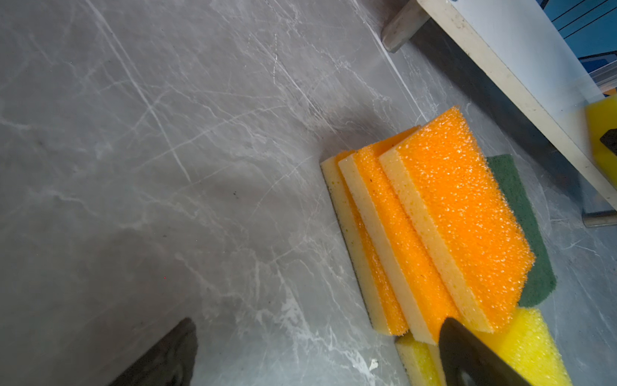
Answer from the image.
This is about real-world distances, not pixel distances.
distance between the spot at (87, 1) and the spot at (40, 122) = 6.8 centimeters
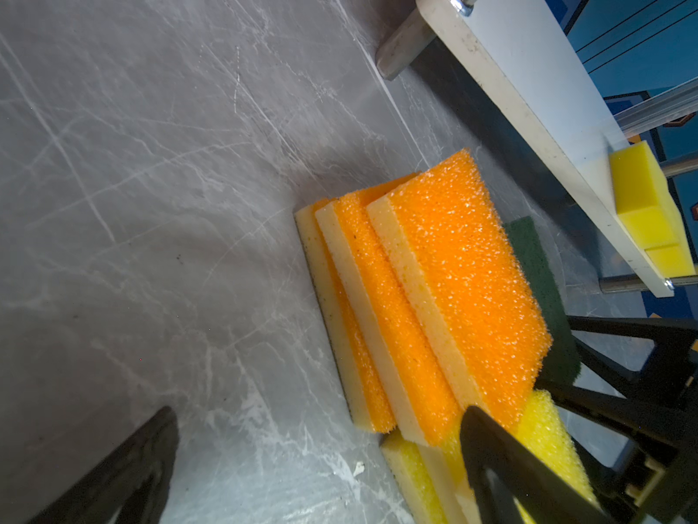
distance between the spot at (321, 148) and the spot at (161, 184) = 9.8 centimeters
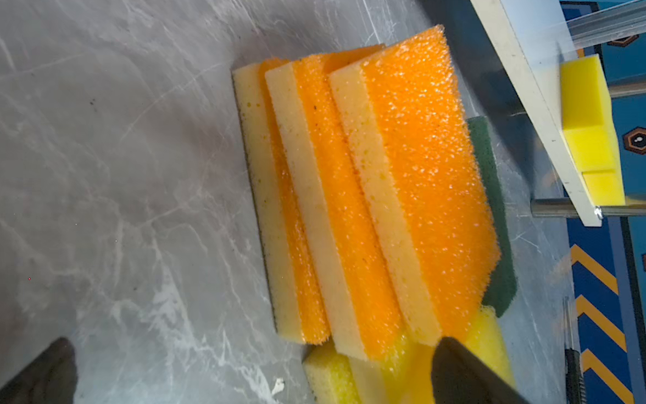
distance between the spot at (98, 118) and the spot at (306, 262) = 9.8 centimeters
